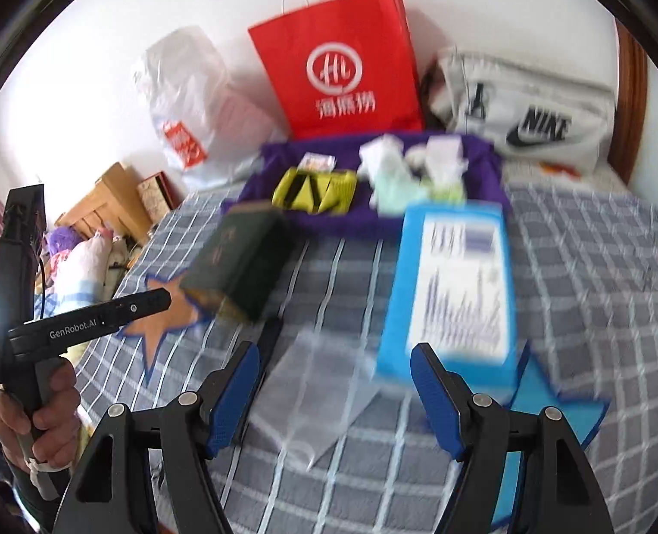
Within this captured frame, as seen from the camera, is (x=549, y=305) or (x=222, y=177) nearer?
(x=549, y=305)

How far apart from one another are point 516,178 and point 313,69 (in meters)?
0.339

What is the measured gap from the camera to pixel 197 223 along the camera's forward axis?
42.5 cm

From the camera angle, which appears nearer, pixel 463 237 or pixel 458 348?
pixel 458 348

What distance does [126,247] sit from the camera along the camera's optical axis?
3.129 ft

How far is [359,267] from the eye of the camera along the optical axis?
0.268 metres

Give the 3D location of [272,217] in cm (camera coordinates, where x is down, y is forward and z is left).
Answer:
(-5.2, 27.0, 5.9)

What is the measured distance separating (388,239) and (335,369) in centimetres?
14.3

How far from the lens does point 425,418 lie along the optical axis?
0.161 meters

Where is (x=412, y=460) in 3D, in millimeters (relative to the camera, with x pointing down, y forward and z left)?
(135, 143, -58)

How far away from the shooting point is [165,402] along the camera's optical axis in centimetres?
22.2

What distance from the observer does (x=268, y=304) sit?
10.63 inches

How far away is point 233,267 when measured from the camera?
231 millimetres

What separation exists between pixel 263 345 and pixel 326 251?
122mm

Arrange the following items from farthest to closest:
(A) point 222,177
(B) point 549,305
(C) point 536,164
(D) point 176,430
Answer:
(A) point 222,177 → (C) point 536,164 → (B) point 549,305 → (D) point 176,430

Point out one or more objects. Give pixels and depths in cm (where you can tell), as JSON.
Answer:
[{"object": "grey Nike bag", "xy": [524, 109], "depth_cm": 25.3}, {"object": "clear plastic bag", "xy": [317, 385]}, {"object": "purple cloth", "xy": [485, 178], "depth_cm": 26.6}, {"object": "yellow pouch", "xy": [315, 191], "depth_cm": 33.8}, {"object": "blue box", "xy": [455, 282], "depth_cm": 16.4}, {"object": "dark green book", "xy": [239, 260], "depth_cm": 23.5}]

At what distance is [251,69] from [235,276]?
18.81 inches

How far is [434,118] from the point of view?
37.8 centimetres
